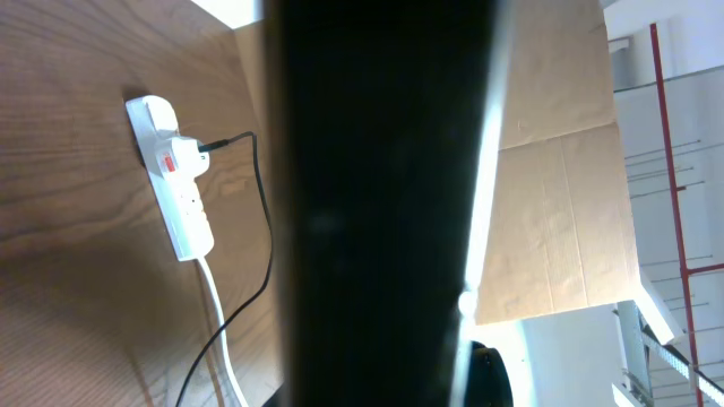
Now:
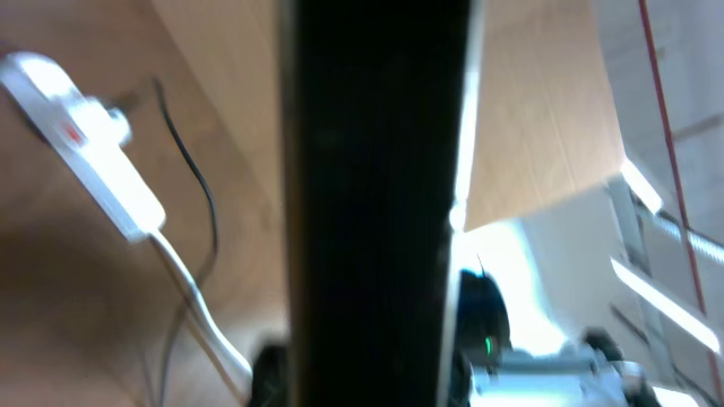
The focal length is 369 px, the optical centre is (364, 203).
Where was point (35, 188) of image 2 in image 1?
[128, 201]
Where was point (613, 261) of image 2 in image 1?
[614, 388]
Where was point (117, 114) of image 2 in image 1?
[205, 156]
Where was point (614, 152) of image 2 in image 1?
[630, 277]
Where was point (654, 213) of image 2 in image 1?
[662, 345]
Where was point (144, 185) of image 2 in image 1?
[205, 216]
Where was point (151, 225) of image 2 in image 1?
[200, 252]
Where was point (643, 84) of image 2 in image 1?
[662, 214]
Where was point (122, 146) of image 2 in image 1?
[197, 180]
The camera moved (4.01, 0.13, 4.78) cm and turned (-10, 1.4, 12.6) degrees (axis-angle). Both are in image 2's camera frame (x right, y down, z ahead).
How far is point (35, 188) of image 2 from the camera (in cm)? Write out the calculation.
Same point in image 1: (128, 201)
Lens distortion: small
Corrected for the turn = (128, 201) rotated by (10, -1.4, -12.6) degrees = (112, 190)
Shift in x = 112 − 35 = 77 px
Pixels from centre = 112 − 364 = -252 px
Depth = (focal length × move right − pixels from centre × move ahead) / shift = (369 × 4.01 − (-252) × 4.78) / 77 = (1479.69 − (-1204.56)) / 77 = 2684.25 / 77 = 34.9 cm
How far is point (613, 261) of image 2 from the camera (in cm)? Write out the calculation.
Same point in image 1: (614, 388)
Lens distortion: small
Corrected for the turn = (614, 388) rotated by (10, -1.4, -12.6) degrees = (613, 259)
Shift in y = 259 − 261 = -2 px, too small to triangulate
Depth by eye ≈ 362.7 cm
